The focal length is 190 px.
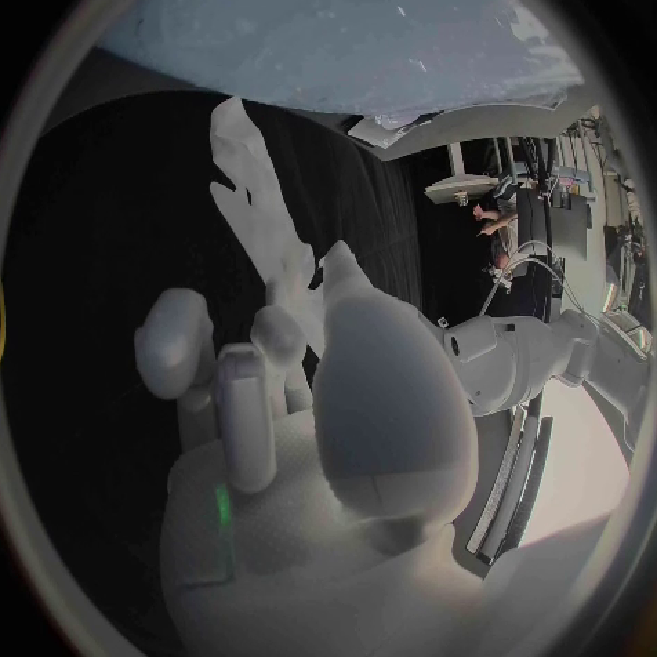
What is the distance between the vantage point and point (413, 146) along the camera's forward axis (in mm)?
415

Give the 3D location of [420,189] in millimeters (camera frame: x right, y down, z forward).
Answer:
(1159, -1384, 1940)

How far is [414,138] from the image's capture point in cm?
36.8

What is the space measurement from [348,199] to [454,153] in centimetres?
91.4

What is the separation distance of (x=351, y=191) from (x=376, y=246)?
1.193ft

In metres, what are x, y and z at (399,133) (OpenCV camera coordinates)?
(0.158, -0.340, 0.306)

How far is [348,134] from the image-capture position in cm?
30.8

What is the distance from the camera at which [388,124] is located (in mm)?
276

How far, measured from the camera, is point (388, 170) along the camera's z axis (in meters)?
1.283

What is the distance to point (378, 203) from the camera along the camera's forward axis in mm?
1165

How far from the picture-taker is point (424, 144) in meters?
0.397

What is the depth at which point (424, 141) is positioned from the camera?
14.98 inches

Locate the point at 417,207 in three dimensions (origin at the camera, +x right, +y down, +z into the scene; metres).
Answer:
(1.154, -1.239, 2.067)

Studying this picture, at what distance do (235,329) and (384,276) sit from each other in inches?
43.25

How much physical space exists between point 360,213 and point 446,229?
5.418ft

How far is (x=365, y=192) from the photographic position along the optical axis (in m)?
1.008
